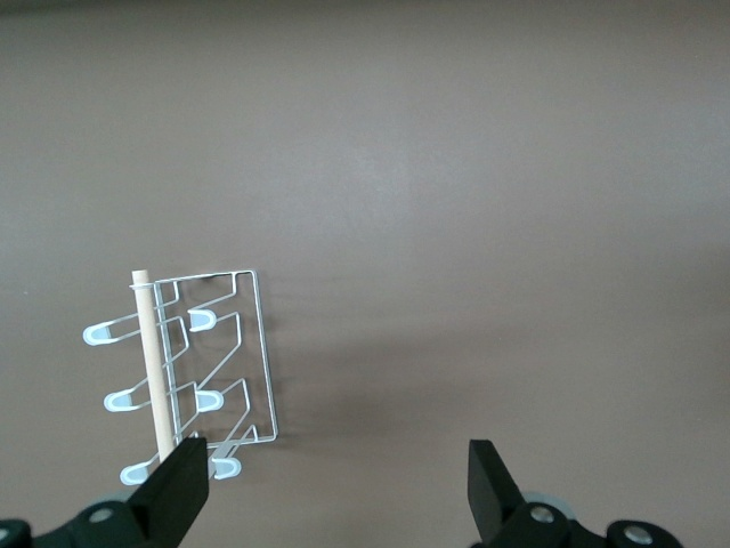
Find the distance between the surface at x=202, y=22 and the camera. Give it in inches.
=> 21.5 in
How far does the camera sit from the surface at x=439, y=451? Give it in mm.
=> 587 mm
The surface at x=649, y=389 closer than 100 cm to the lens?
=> yes
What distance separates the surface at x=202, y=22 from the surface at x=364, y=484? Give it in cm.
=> 63.0 cm
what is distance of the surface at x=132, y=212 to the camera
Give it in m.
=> 0.565 m
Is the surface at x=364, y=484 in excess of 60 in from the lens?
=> no
